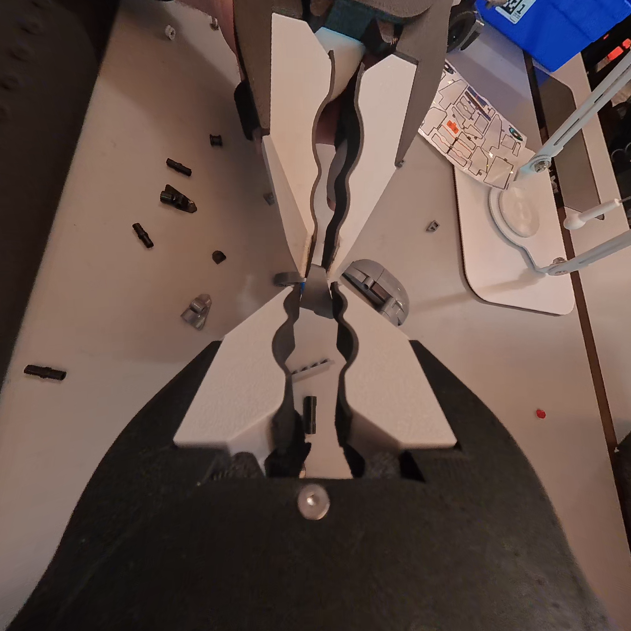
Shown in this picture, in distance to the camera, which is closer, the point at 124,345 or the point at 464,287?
the point at 124,345

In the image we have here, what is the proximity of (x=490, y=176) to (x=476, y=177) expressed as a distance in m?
0.020

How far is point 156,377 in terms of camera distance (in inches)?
6.46

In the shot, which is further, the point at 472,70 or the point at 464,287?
the point at 472,70

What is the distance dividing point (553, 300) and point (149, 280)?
1.308 ft

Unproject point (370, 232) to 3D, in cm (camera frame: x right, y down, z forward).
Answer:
(4.9, -7.5, 24.5)

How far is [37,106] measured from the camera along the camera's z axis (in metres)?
0.157

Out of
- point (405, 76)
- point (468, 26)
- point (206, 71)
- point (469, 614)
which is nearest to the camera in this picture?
point (469, 614)

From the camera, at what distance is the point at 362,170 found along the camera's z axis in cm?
12.8

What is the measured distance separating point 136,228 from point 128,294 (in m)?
0.042

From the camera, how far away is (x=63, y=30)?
0.171 metres

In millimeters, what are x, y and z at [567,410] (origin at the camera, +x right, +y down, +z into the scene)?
(261, 98, 282)

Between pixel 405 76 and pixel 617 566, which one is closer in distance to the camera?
pixel 405 76

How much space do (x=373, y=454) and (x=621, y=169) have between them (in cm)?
210.6

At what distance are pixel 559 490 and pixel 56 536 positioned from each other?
37.7 centimetres

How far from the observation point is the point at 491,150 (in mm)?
326

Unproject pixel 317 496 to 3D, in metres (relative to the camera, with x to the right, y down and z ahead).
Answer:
(0.000, 0.034, 0.052)

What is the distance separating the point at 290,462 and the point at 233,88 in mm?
295

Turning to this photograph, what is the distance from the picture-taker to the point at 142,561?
4.3 centimetres

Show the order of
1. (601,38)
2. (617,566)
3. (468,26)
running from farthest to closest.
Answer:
(601,38) > (468,26) > (617,566)

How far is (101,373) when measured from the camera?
0.509 ft

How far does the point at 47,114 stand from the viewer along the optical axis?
0.160m

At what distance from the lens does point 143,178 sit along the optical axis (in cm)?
18.6
